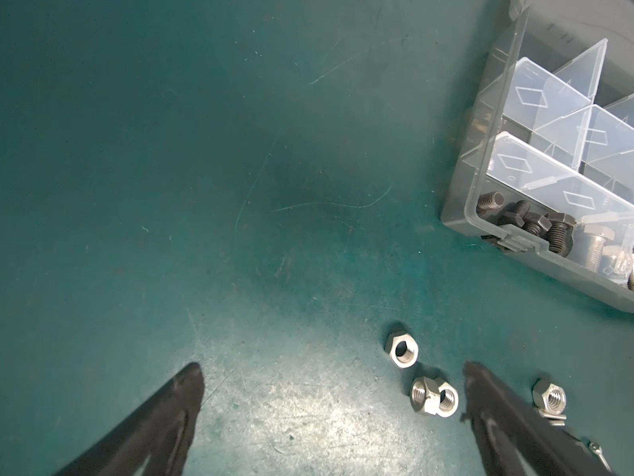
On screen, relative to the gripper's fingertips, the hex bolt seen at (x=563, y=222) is higher.
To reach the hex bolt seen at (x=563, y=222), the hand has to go right.
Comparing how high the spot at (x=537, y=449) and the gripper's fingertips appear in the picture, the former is lower.
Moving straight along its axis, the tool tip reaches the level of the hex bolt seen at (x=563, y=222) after 16.1cm.
